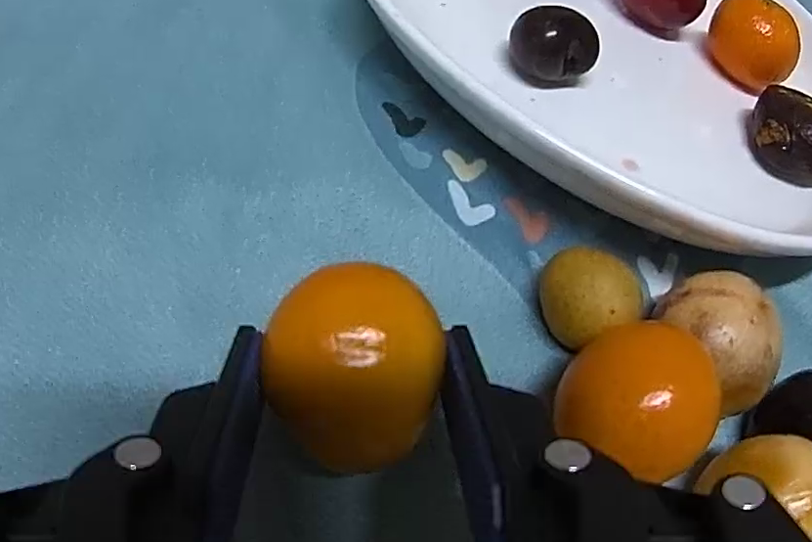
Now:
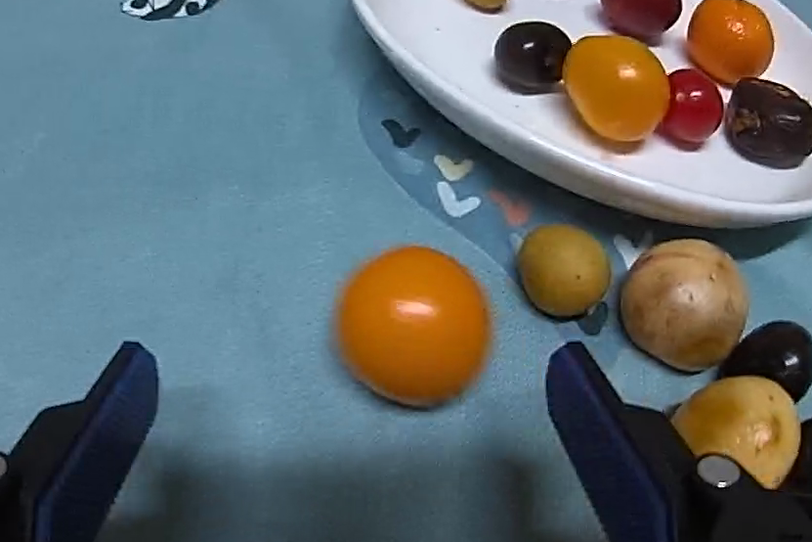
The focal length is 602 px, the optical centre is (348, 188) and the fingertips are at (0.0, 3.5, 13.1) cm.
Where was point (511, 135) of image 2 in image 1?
[529, 135]
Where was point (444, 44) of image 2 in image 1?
[451, 22]
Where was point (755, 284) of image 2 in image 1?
[784, 323]
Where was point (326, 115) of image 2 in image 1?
[320, 95]
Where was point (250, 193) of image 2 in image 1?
[233, 186]
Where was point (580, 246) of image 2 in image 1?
[614, 274]
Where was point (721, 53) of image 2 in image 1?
[747, 55]
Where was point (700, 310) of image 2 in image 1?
[739, 356]
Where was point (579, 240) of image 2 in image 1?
[612, 267]
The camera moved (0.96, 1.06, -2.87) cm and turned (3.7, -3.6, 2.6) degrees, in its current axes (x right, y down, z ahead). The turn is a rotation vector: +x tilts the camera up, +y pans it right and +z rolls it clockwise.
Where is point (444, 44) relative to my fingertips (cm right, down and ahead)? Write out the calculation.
In image 1: (451, 22)
Lens distortion: small
Corrected for the turn = (451, 22) rotated by (-3.7, 3.6, -2.6) degrees = (482, 56)
Shift in x = 482 - 444 = 38 px
Pixels from centre = 482 - 348 = 134 px
Depth = (focal length * move right - pixels from centre * move ahead) / shift = (602 * 0.96 - 134 * (-2.87)) / 38 = (577.92 - (-384.58)) / 38 = 962.5 / 38 = 25.3 cm
Right of the camera ≈ 4.1 cm
Down from the camera ≈ -6.2 cm
Offset = (right, down, depth) - fingertips = (4.1, -6.2, 25.3) - (0.0, 3.5, 13.1) = (4.1, -9.7, 12.2) cm
Between the fingers? no
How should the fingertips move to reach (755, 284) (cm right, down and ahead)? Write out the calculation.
In image 1: (784, 323)
Lens distortion: too large to triangulate
Depth by eye ≈ 17.4 cm
Right of the camera ≈ 14.3 cm
Down from the camera ≈ 3.4 cm
Offset = (right, down, depth) - fingertips = (14.3, 3.4, 17.4) - (0.0, 3.5, 13.1) = (14.3, -0.1, 4.3) cm
Between the fingers? no
